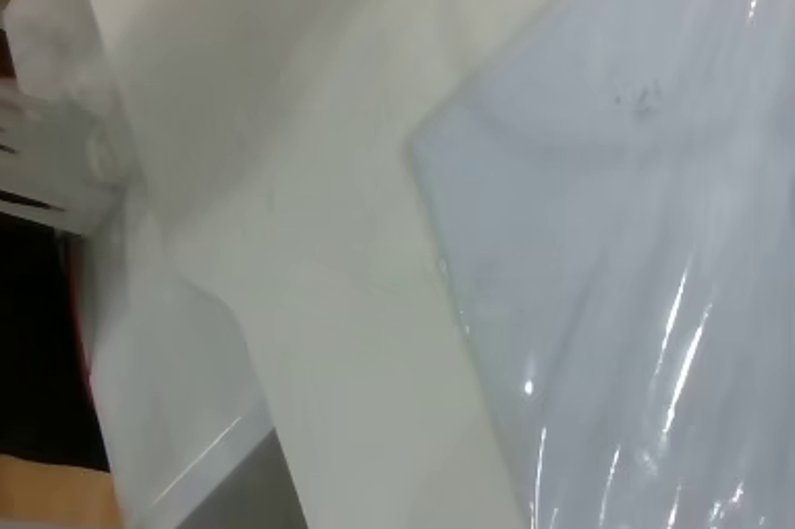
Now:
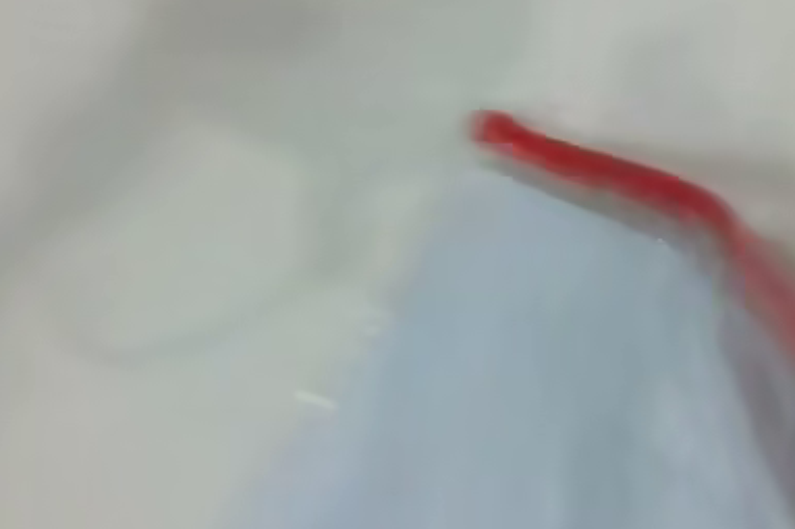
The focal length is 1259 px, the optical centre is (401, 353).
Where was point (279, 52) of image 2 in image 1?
out of view
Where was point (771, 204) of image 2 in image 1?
out of view
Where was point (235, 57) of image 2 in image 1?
out of view
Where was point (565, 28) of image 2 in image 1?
out of view
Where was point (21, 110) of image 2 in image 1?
out of view
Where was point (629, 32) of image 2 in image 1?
out of view
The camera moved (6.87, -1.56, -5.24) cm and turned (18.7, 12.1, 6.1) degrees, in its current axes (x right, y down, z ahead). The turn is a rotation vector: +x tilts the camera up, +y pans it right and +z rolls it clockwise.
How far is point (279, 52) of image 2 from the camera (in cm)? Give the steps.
In image 1: out of view, so can't triangulate
Depth ≈ 45.1 cm
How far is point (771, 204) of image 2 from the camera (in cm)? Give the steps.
In image 1: out of view, so can't triangulate
Depth ≈ 30.1 cm
